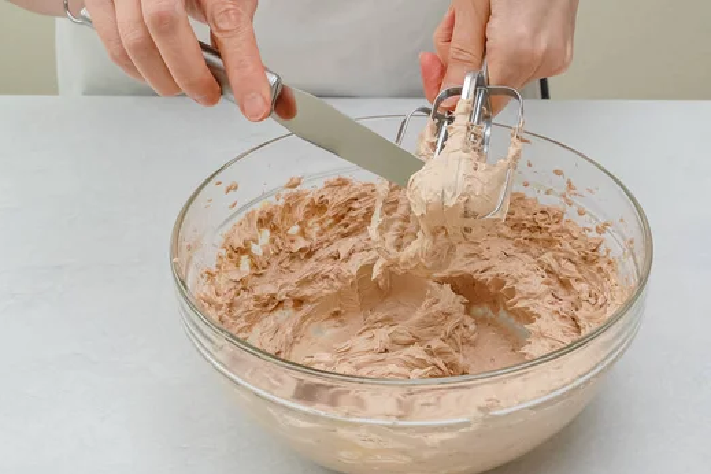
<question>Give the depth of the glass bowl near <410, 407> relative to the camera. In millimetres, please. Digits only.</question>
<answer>664</answer>
